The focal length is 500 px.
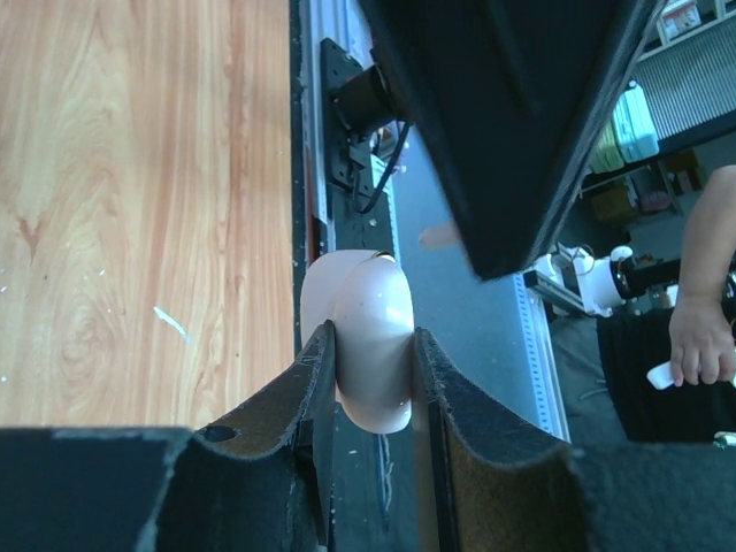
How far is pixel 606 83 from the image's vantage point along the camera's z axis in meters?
0.098

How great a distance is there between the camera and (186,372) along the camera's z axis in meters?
0.344

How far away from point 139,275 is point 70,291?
45mm

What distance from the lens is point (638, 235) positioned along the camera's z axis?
164.74 inches

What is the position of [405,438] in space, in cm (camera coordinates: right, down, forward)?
(3.8, 16.4, 49.8)

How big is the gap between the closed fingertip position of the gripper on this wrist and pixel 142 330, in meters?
0.234

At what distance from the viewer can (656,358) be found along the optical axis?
2.895 ft

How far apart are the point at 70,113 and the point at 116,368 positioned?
173 millimetres

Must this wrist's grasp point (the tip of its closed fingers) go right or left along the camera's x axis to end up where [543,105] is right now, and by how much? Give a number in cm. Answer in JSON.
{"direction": "right", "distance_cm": 3.4}

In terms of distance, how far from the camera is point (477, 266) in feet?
0.385

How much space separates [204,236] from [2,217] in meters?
0.131

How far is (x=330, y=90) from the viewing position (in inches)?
22.37

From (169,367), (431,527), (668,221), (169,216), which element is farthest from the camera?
(668,221)

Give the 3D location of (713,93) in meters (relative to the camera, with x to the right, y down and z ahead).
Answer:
(2.593, -1.368, 3.637)

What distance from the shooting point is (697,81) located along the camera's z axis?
12.155 ft

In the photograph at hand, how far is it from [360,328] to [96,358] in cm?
23.6

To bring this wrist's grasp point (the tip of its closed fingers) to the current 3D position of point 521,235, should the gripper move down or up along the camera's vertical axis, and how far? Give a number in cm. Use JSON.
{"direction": "up", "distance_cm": 2.8}

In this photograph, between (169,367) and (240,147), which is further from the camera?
(240,147)

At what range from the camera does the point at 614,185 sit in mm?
4233

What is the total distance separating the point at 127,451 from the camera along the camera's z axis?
0.110 ft

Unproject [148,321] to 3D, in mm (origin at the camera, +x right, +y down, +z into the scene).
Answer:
(-146, 30, 334)

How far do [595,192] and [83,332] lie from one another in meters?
4.606

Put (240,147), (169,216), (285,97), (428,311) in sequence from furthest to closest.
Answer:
(428,311), (285,97), (240,147), (169,216)

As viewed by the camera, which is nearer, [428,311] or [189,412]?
[189,412]

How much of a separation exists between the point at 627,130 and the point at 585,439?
130.82 inches

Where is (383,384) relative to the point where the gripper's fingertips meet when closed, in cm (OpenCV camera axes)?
(0.2, 1.1, -1.4)
